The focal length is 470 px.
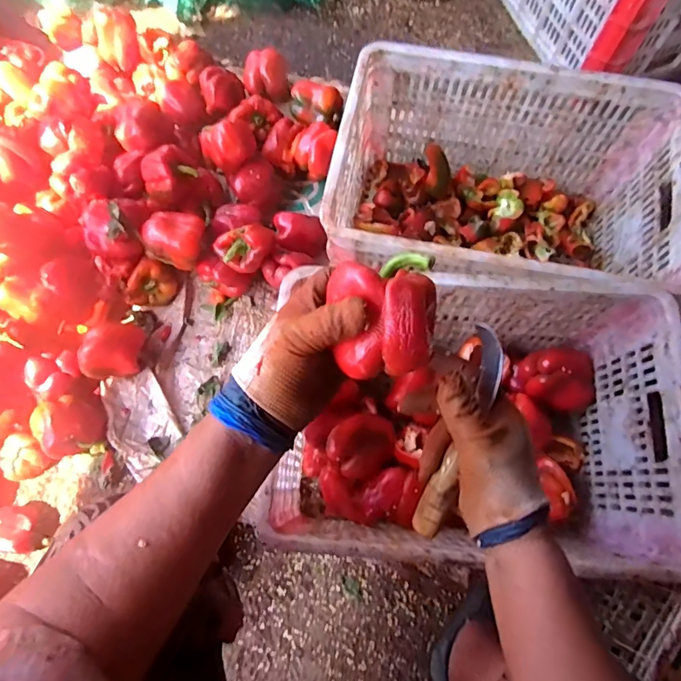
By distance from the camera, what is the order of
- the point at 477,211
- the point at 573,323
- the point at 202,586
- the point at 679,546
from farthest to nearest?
the point at 477,211 > the point at 573,323 > the point at 679,546 > the point at 202,586

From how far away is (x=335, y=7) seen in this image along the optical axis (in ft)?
3.75

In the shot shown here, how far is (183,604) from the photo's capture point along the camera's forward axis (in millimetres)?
336

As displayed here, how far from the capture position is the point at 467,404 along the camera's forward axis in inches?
13.24

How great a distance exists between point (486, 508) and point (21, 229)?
0.82 meters

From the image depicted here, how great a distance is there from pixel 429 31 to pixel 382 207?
1.764 ft

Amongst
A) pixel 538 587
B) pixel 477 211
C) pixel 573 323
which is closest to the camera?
pixel 538 587

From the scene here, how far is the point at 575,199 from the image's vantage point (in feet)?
3.01

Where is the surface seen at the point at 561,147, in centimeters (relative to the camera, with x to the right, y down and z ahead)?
(40.4, -35.2, 85.9)

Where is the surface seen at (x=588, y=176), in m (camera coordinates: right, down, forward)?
(0.479, -0.316, 0.906)

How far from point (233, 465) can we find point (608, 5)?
42.80 inches

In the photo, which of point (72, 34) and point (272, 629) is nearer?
point (272, 629)

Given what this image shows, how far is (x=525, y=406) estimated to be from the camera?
0.75 metres

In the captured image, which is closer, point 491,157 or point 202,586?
point 202,586

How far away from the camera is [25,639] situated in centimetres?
26.8

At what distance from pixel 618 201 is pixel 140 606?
945 mm

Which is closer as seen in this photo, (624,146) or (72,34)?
(624,146)

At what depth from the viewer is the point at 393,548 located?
53.4 cm

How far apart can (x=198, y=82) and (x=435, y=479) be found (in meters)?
0.99

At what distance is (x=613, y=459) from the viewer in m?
0.70

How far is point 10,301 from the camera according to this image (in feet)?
2.48

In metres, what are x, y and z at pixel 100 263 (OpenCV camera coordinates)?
(-0.428, -0.138, 0.837)

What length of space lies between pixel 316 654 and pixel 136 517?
23.07 inches
